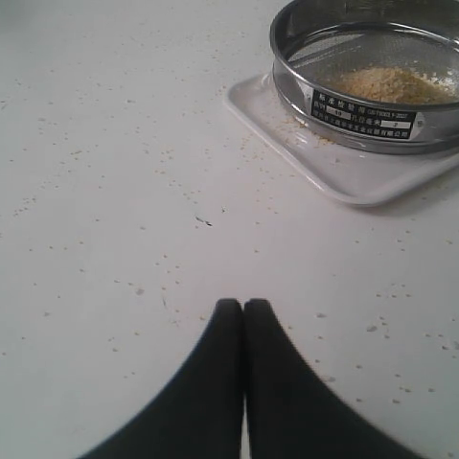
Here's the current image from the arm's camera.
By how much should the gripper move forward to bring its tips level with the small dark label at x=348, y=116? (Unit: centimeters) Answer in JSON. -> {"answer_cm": 24.3}
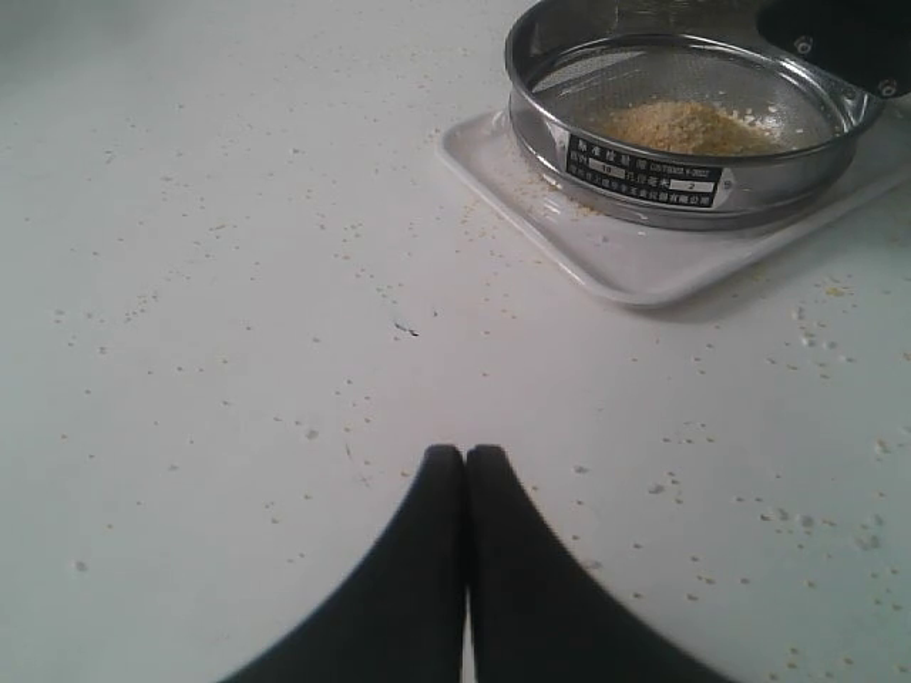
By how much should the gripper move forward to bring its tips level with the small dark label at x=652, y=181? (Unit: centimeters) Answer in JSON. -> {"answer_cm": 23.6}
